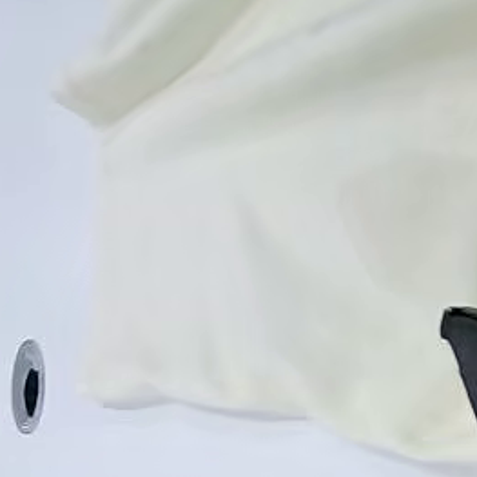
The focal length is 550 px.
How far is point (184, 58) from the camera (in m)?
0.277
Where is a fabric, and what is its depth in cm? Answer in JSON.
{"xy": [390, 91], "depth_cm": 16.1}
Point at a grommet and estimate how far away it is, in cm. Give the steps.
Position in the image: (28, 387)
Edge pixels: (28, 340), (28, 432)
Span in the image = 432 - 340 = 92 px
Physical span ≈ 7.2 cm
Depth = focal length * physical span / span in the image = 550 * 7.2 / 92 = 43.0 cm
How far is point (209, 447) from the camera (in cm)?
22.3
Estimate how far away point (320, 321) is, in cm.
17.7
